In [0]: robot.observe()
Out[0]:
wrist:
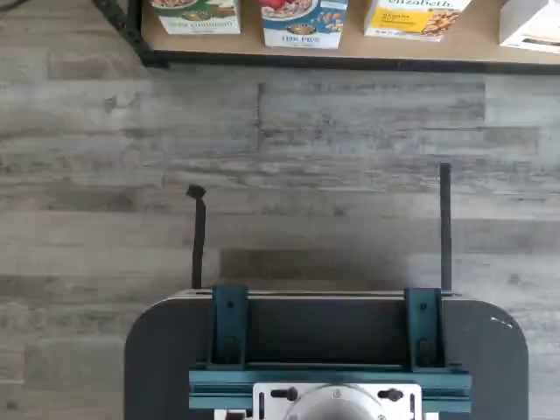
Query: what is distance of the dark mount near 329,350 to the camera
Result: 25.9 in
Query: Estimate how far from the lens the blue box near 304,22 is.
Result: 31.9 in
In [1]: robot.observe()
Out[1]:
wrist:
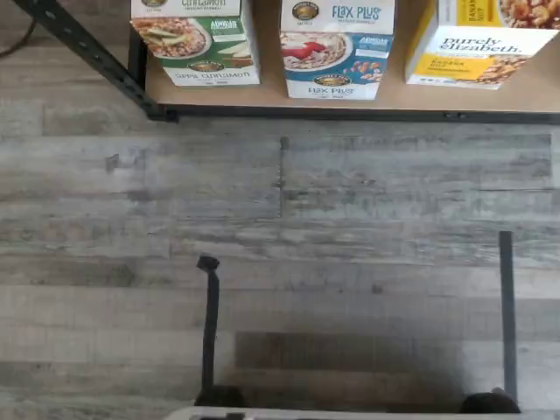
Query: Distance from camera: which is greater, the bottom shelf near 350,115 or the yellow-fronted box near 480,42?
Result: the bottom shelf
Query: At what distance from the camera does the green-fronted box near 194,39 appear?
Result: 24.6 in
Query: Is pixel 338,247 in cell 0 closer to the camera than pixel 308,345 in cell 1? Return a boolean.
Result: false
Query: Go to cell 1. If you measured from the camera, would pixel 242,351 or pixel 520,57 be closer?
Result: pixel 520,57
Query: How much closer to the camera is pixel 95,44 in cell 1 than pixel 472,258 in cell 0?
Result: 15.4 in
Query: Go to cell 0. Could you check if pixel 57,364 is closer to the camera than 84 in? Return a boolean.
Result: true
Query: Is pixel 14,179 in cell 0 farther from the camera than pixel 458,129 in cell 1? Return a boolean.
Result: true
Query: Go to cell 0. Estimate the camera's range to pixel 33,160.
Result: 39.4 in
